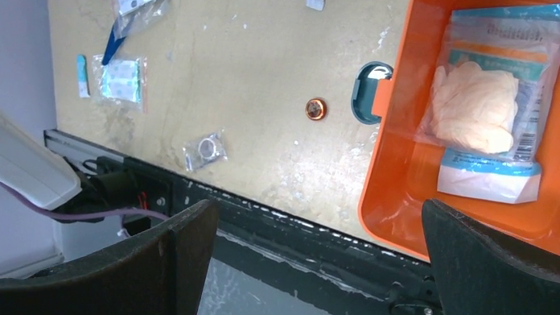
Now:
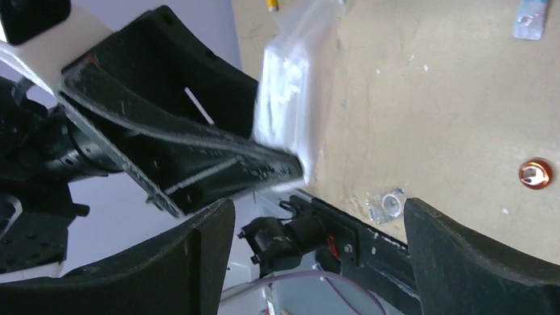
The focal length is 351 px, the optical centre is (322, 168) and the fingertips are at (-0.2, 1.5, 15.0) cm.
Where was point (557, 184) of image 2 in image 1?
[329, 116]
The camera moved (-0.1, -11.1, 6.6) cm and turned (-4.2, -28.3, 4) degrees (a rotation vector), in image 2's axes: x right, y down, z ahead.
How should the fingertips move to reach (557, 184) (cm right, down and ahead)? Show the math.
Match in image 1: (329, 116)
Lens distortion: small
With the camera's turn undone = (329, 116) rotated by (4.2, 28.3, -4) degrees = (516, 72)
Shift in y = 72 - 184 = -112 px
Pixels from centre = 72 - 168 = -96 px
Depth = (focal length * move down - pixels from centre * move ahead) / shift = (351 * (-11.1) - (-96) * 6.6) / (-112) = (-3896.1 - (-633.6)) / (-112) = -3262.5 / (-112) = 29.1 cm
Right of the camera ≈ 19.7 cm
Down from the camera ≈ 1.4 cm
From the fingertips = (right, down, depth) - fingertips = (19.7, 1.4, 29.1) - (-0.2, 1.5, 15.0) = (19.9, -0.1, 14.1) cm
Is that point where the fingertips would close? no
